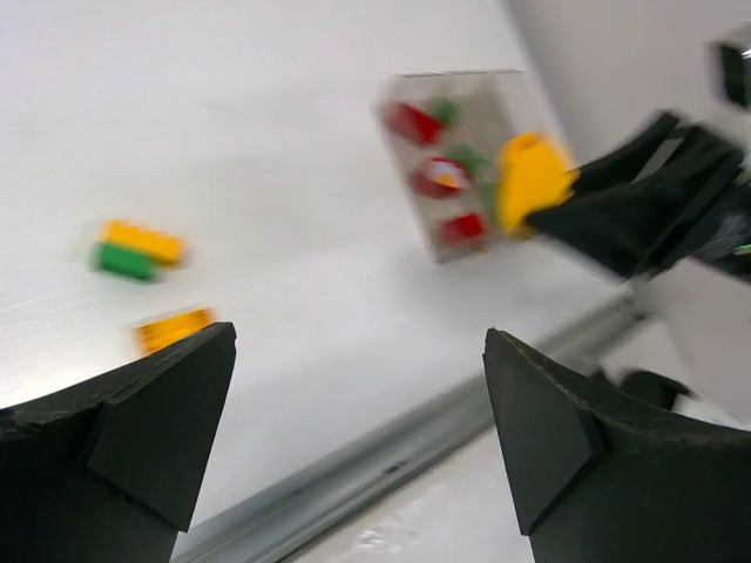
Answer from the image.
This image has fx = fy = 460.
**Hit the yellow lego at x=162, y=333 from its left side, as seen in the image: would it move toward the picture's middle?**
Yes

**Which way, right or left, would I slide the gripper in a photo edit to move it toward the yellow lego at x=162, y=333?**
Left

